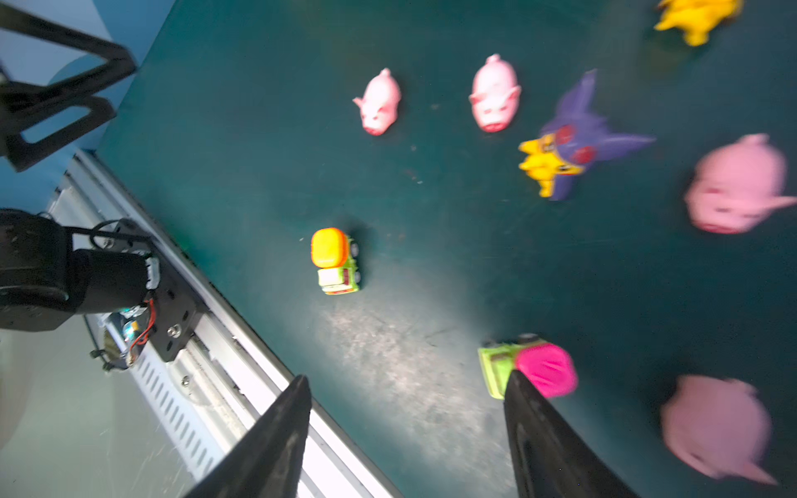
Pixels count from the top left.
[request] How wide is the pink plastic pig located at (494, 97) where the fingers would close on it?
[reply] 35 millimetres
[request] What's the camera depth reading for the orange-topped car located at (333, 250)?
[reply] 218 millimetres
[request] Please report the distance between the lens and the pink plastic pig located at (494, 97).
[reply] 209 millimetres
